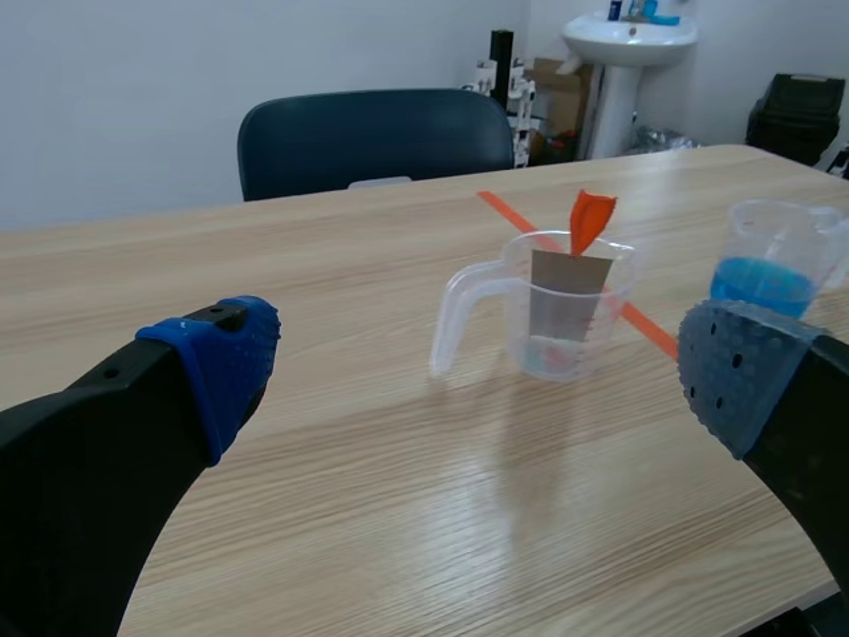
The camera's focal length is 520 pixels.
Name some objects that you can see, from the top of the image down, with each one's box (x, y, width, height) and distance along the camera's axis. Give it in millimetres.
1. white pedestal sink: [562, 12, 136, 147]; 2082 mm
2. brown cardboard box: [525, 58, 68, 79]; 2435 mm
3. dark blue chair: [237, 89, 276, 113]; 766 mm
4. orange plastic piece: [570, 190, 47, 66]; 243 mm
5. orange tape strip: [478, 191, 200, 170]; 441 mm
6. clear plastic measuring cup: [711, 200, 138, 117]; 404 mm
7. clear plastic measuring cup: [430, 231, 205, 151]; 350 mm
8. gray rectangular card: [529, 249, 84, 92]; 335 mm

